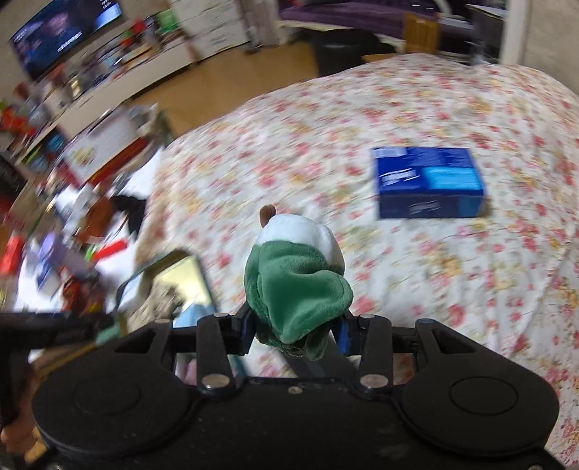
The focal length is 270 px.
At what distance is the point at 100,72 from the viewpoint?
1.743 m

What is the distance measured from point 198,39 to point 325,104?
2281 mm

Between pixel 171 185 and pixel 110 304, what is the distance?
11.68 inches

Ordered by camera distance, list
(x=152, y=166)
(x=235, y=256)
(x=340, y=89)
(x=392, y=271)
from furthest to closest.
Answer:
(x=152, y=166)
(x=340, y=89)
(x=235, y=256)
(x=392, y=271)

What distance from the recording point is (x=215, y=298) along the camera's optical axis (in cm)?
38.8

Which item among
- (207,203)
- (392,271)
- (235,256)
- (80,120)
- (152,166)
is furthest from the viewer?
(80,120)

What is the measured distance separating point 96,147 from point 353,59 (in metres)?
1.127

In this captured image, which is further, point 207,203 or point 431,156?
point 207,203

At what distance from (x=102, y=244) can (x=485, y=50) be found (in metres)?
1.485

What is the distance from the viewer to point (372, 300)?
0.972ft

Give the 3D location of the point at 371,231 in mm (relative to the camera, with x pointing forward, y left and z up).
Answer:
(347, -98, 10)

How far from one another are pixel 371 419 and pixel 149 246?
0.505m

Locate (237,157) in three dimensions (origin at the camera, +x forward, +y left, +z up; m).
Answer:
(0.493, 0.113, 0.156)

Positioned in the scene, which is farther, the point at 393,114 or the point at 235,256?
the point at 393,114

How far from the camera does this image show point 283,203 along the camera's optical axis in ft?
1.307

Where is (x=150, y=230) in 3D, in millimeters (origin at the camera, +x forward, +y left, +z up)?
(466, 281, 16)

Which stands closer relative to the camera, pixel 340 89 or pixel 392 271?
pixel 392 271

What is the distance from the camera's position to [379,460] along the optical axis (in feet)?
0.112

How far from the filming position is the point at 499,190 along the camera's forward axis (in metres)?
0.329

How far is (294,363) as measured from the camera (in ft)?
0.837

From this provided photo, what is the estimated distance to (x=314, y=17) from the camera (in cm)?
132.6

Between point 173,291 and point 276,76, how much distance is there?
1.625 metres

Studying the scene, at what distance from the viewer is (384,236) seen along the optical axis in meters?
0.338
